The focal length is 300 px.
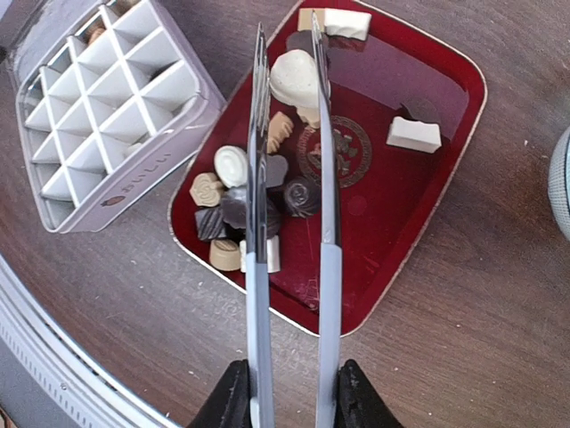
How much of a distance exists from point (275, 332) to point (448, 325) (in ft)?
0.450

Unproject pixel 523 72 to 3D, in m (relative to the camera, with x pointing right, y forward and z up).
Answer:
(0.210, 0.195, 0.125)

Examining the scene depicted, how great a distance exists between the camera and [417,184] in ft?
0.685

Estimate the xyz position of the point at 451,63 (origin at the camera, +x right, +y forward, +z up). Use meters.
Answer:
(0.128, 0.196, 0.117)

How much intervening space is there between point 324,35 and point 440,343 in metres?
0.257

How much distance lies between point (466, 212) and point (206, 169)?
203 millimetres

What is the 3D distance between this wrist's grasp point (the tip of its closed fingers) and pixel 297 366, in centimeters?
14.6

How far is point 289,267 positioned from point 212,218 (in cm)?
6.6

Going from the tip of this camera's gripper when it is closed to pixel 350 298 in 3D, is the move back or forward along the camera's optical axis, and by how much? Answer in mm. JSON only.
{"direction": "forward", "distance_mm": 123}

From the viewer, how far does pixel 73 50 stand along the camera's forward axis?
209 mm

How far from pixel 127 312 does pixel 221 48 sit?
0.256 meters

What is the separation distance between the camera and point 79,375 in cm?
25.7

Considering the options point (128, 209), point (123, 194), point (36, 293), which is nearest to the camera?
point (123, 194)

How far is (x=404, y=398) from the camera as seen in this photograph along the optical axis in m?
0.207

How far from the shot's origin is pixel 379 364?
0.211m

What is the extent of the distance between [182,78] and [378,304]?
0.225 m

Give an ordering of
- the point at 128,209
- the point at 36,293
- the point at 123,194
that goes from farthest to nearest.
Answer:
the point at 36,293, the point at 128,209, the point at 123,194

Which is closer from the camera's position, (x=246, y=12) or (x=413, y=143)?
(x=413, y=143)

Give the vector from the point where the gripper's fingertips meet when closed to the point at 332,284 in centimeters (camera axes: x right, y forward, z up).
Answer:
(1.2, 0.1, 3.1)

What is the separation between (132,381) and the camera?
0.245 meters

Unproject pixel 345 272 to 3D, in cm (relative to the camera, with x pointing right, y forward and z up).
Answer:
(4.1, 21.6, -4.4)

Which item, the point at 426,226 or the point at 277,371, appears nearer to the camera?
the point at 426,226

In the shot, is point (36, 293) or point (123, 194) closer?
point (123, 194)

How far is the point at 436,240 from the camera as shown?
20.7cm

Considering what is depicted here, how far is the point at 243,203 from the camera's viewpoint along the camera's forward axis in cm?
20.8

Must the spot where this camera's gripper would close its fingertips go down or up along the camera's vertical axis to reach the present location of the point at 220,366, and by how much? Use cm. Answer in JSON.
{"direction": "down", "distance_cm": 7.8}

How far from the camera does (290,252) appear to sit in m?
0.221
